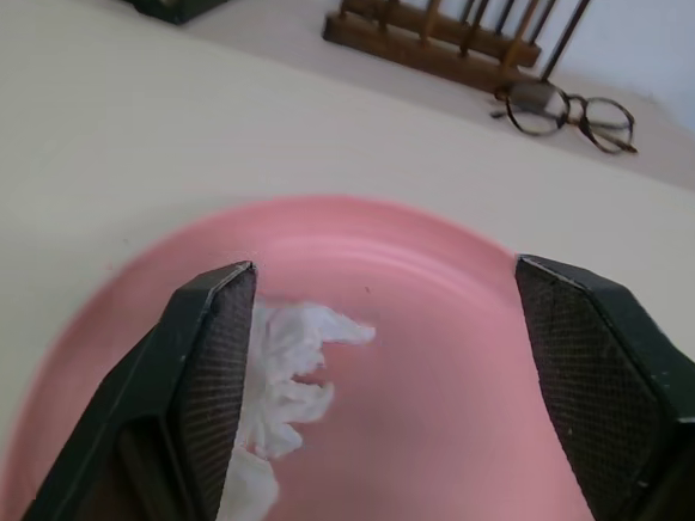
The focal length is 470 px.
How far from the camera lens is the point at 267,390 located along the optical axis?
159 millimetres

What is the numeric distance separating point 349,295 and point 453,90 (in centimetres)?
29.6

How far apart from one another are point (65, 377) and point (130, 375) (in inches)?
3.26

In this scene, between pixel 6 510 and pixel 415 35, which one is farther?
pixel 415 35

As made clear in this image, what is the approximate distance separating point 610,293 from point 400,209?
142 mm

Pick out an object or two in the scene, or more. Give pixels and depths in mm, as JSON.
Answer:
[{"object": "spectacles", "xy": [564, 110], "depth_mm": 414}]

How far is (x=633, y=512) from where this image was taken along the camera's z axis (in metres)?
0.064

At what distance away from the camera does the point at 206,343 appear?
0.228 feet

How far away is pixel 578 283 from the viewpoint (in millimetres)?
78

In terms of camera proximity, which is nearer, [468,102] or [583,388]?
[583,388]

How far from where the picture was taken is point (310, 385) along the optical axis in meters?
0.164

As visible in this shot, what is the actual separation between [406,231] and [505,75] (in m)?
0.286

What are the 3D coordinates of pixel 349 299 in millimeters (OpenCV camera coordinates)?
(1, 16, 197)

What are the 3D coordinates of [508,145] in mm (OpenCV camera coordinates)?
(125, -89, 367)

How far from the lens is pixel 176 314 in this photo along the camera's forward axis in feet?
0.233

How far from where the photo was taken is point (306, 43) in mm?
423

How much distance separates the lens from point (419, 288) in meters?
0.210
